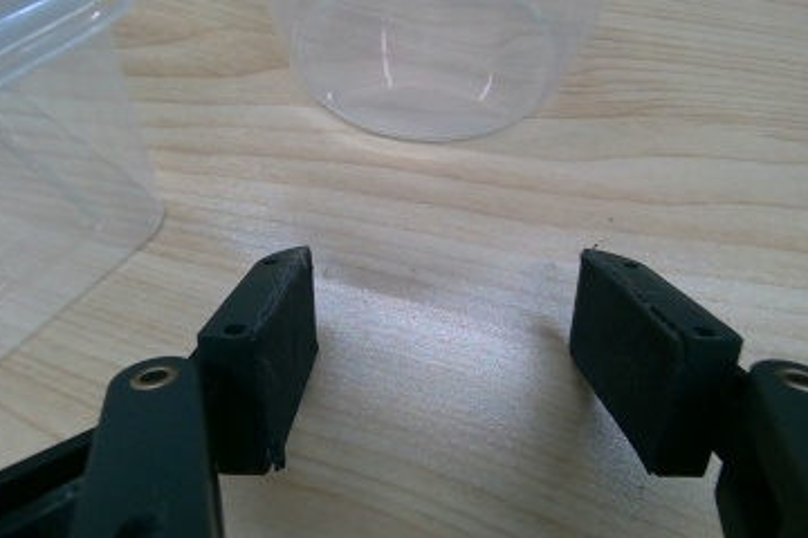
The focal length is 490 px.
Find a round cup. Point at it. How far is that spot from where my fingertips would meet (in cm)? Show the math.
Where the fingertips would meet: pixel (443, 297), depth ~ 11.2 cm
Round cup: pixel (432, 70), depth ~ 15.2 cm
Ahead = object depth - fingertip depth = 15.2 - 11.2 = 4.0 cm
Right of the fingertips ~ 0.0 cm
Down from the fingertips ~ -6.9 cm
Distance = sqrt(ahead**2 + right**2 + down**2) = sqrt(4.0**2 + 0.0**2 + (-6.9)**2) = 8.0 cm
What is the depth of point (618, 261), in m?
0.09
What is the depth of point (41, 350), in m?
0.11
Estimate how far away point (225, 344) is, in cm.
6.5
